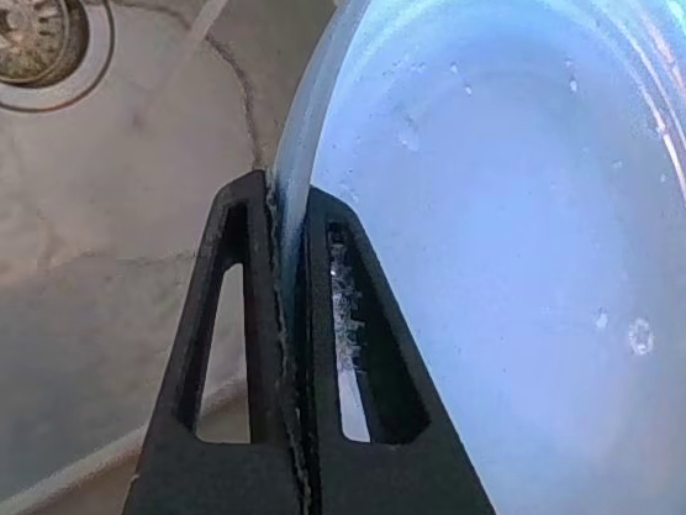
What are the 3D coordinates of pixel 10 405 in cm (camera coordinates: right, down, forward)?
(-18.5, 8.3, 42.5)

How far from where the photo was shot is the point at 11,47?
46.0 centimetres

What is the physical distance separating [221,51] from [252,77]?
1.11 inches

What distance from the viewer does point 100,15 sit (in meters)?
0.497

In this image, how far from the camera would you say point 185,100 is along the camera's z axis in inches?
20.65

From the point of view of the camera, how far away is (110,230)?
47.8 cm

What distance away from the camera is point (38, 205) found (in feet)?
1.490

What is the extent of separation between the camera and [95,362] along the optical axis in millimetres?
458

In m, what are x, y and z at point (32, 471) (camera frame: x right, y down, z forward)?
(-0.172, 0.119, 0.426)

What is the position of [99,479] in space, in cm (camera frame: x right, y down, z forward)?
(-13.8, 12.7, 44.3)

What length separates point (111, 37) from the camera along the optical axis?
500 millimetres

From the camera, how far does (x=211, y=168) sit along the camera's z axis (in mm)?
528

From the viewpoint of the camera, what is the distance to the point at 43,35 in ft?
1.552
